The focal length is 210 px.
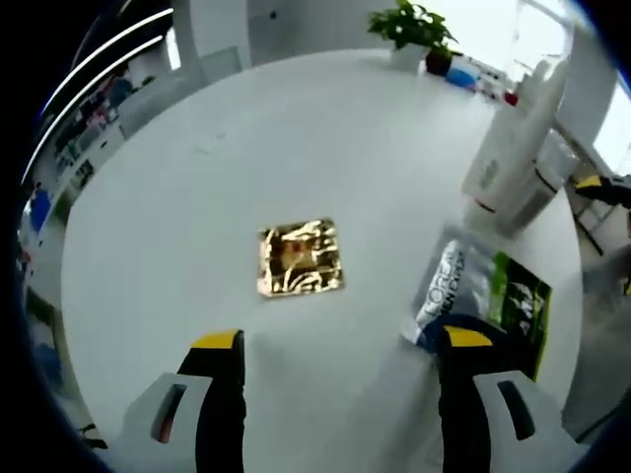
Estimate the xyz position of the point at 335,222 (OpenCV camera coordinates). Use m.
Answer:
(-0.001, -0.017, 0.178)

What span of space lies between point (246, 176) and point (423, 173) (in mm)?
198

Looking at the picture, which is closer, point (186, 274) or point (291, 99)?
point (186, 274)

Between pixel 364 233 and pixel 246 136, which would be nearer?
pixel 364 233

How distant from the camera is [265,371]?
11.5cm

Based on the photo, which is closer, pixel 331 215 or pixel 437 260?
pixel 437 260

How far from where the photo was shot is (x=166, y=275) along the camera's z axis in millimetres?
146

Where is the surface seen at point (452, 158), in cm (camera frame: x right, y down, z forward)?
(15.8, -11.5, 23.8)

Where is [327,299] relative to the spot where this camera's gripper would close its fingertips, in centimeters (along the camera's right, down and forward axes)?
(-0.3, -1.1, 1.9)

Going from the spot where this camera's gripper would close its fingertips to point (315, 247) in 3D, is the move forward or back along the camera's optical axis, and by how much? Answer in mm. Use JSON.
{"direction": "forward", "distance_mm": 40}

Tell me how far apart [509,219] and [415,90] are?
0.45 m

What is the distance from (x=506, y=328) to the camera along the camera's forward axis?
0.12 meters

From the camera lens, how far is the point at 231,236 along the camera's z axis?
0.17 metres

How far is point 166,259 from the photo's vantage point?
0.507ft

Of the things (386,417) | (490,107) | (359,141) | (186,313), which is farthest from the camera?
(490,107)

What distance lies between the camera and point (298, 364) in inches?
4.68

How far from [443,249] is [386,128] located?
0.20 metres

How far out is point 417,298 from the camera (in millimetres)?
142

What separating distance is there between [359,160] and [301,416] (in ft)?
0.80

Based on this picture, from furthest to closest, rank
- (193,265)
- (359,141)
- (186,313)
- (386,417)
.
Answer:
(359,141), (193,265), (186,313), (386,417)

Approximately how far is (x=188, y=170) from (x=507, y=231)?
39.7 centimetres

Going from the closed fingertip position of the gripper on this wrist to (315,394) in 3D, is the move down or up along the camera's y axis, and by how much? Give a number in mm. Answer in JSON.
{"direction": "down", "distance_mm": 47}

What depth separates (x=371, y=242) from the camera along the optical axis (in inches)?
6.58

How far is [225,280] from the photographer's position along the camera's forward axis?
14.8 centimetres

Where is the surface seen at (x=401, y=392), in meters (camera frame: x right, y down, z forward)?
(0.043, 0.099, 0.108)

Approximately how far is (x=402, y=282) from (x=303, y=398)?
0.11m

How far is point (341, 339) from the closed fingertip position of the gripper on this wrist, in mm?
15
